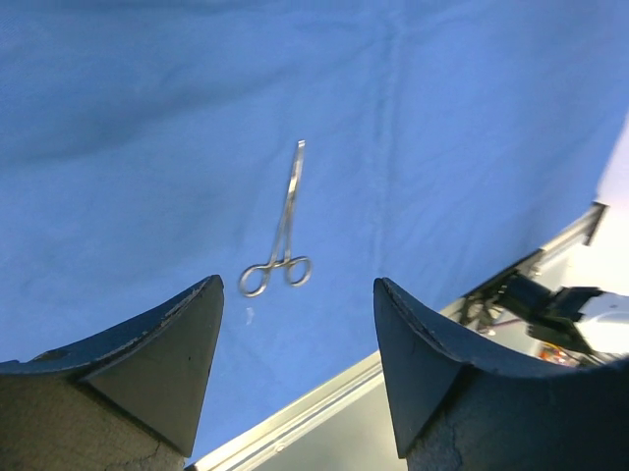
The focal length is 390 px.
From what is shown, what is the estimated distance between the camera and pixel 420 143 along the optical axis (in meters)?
0.339

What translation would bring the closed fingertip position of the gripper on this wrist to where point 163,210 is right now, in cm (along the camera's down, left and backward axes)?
(-3.5, 8.5, -8.4)

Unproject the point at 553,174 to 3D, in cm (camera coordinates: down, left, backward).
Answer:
(-9.1, -33.4, -52.9)

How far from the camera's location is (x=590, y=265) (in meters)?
0.789

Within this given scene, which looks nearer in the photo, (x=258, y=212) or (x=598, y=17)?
(x=258, y=212)

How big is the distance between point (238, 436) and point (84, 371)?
0.373 m

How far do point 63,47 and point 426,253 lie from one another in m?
0.366

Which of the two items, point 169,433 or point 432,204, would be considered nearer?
point 169,433

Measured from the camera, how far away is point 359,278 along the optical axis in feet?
1.242

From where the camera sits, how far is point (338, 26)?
9.57 inches

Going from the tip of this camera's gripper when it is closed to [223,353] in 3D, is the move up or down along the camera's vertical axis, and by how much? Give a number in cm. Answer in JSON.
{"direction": "down", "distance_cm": 7.7}

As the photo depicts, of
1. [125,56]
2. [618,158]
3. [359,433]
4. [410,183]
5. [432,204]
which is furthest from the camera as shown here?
[618,158]

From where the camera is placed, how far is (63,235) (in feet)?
0.677

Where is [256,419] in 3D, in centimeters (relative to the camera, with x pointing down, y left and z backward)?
(18.2, 5.7, -39.0)

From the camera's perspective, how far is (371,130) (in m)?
0.299

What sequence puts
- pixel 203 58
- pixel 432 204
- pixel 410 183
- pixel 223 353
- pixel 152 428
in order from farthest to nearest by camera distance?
pixel 432 204, pixel 410 183, pixel 223 353, pixel 203 58, pixel 152 428

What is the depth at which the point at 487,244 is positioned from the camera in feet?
1.676

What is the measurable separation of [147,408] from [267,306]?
243mm

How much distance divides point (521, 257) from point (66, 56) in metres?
0.625

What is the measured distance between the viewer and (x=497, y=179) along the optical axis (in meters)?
0.447

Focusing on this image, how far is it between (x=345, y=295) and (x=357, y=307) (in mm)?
31

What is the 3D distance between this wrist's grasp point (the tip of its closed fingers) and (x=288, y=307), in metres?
0.196

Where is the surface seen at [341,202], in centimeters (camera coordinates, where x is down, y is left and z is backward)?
(-3.1, -2.4, -31.7)

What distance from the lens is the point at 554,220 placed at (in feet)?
2.005

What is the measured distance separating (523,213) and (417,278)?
20.7cm

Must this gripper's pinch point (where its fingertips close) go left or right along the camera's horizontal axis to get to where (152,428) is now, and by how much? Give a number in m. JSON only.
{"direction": "left", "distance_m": 0.030}

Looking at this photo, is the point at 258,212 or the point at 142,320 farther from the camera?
the point at 258,212
